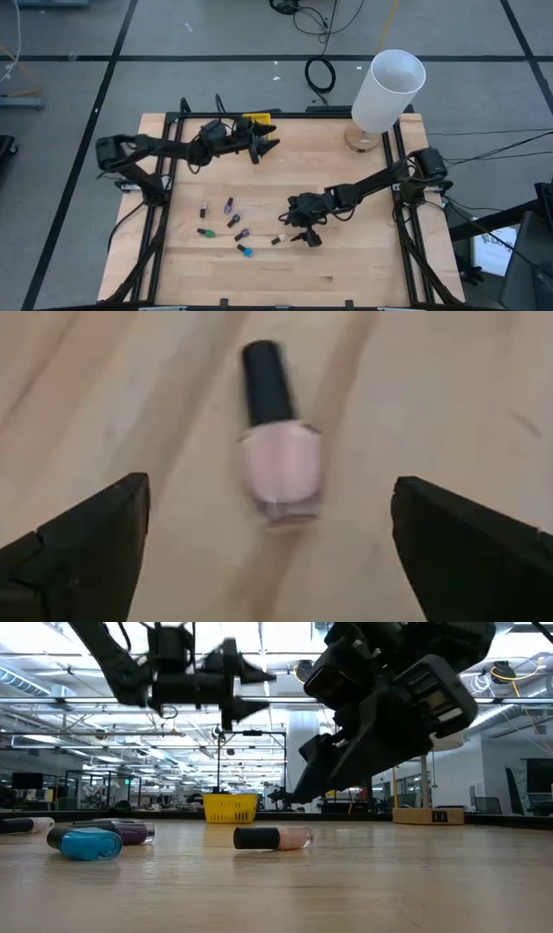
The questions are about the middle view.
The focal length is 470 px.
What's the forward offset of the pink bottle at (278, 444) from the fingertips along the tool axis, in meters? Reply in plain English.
The fingertips would draw level with the pink bottle at (278, 444) after a forward move of 0.036 m.
